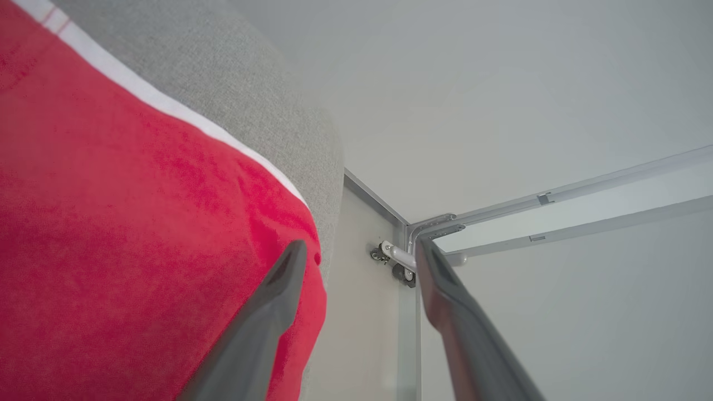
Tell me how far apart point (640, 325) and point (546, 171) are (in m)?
0.355

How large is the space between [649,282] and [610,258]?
0.246 feet

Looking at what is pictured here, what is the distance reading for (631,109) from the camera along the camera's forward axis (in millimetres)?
493

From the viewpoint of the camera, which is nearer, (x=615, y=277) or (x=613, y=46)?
(x=613, y=46)

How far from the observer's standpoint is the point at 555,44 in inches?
16.90

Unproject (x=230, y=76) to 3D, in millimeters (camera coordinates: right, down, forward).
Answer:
(-106, -122, 226)

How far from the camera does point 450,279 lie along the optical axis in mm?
85

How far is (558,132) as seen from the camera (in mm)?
555

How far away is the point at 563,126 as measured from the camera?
0.543 meters

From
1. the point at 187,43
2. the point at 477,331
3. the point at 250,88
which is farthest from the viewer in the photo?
the point at 250,88

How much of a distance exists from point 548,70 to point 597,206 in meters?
0.395

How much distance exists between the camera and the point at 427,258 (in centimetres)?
9.5

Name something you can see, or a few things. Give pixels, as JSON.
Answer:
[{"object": "garment", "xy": [111, 250]}]

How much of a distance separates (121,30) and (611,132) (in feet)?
2.503

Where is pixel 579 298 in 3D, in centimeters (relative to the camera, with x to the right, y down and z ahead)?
(45.6, 15.6, 54.9)

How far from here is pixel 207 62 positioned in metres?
0.211

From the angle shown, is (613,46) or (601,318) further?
(601,318)

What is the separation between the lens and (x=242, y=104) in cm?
23.0
